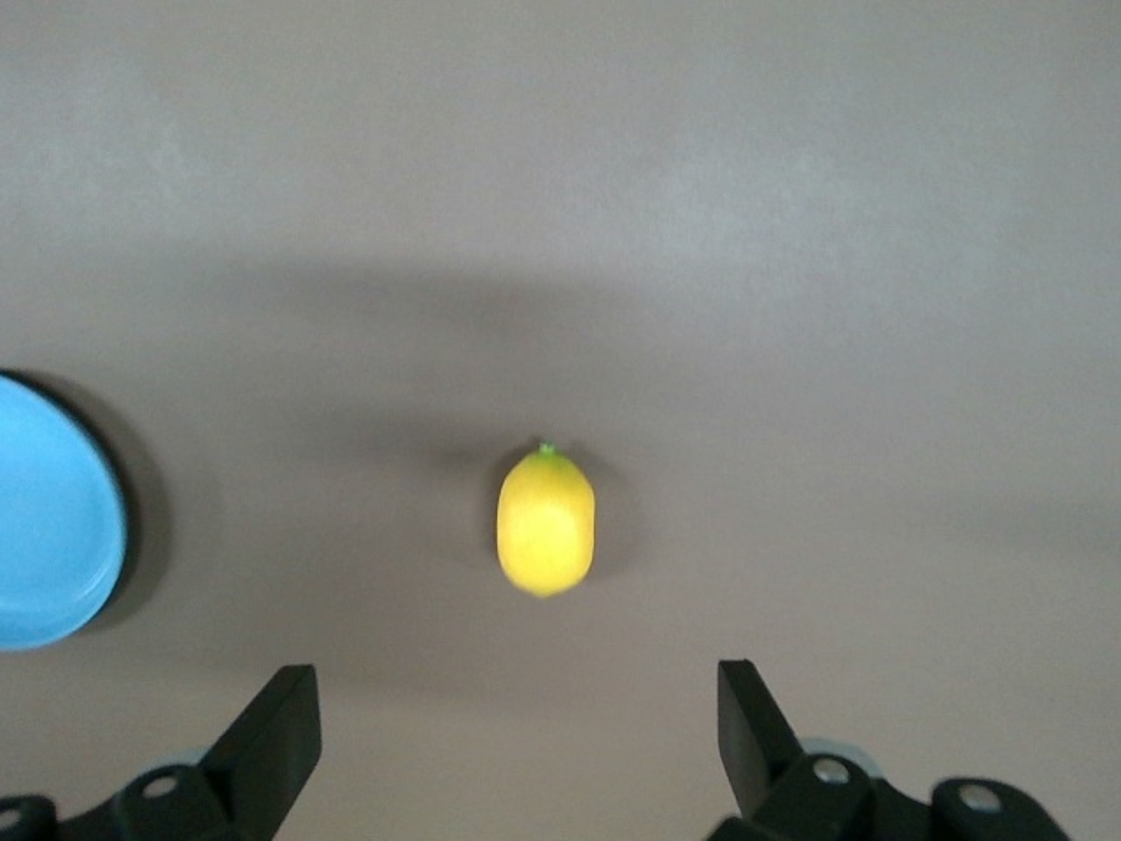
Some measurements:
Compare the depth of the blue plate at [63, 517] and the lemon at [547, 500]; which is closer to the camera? the lemon
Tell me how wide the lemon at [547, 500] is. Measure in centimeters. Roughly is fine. roughly 6 centimeters
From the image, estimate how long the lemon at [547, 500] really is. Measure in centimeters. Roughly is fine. roughly 9 centimeters
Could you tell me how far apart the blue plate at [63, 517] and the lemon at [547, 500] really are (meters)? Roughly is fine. roughly 0.34 meters
